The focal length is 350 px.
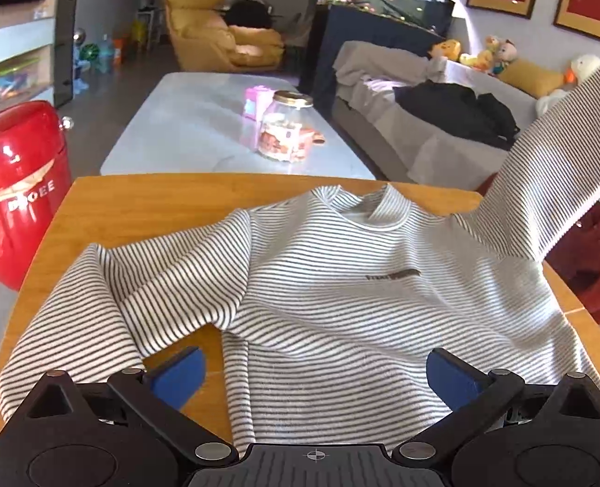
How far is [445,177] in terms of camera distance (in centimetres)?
117.6

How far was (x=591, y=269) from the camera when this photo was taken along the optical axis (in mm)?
549

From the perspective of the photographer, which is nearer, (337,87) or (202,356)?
(202,356)

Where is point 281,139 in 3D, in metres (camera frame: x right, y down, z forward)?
(-0.040, -0.217, 0.704)

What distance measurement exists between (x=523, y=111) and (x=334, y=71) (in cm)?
128.8

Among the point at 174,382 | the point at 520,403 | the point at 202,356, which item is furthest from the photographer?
the point at 202,356

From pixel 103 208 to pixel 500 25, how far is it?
8.266 ft

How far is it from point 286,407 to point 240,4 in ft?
13.218

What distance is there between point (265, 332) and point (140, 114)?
915 millimetres

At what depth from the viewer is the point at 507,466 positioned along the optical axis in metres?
0.043

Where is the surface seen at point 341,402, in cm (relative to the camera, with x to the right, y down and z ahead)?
(2.4, 9.2, 18.6)

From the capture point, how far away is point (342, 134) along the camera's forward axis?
7.146ft

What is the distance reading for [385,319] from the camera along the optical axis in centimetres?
23.4

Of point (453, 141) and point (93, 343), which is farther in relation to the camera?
point (453, 141)

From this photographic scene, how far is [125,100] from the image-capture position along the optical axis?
2.321 meters

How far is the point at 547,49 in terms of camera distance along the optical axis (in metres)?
1.384

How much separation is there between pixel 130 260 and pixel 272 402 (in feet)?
0.488

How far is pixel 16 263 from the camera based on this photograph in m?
0.488

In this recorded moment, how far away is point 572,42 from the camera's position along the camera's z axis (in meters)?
1.201

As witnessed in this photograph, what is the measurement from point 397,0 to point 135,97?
7.088 ft

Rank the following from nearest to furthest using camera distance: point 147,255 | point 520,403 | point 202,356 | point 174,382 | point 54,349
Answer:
point 520,403, point 174,382, point 202,356, point 54,349, point 147,255

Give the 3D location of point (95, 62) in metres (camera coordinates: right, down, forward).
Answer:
(-2.209, -1.981, 2.900)
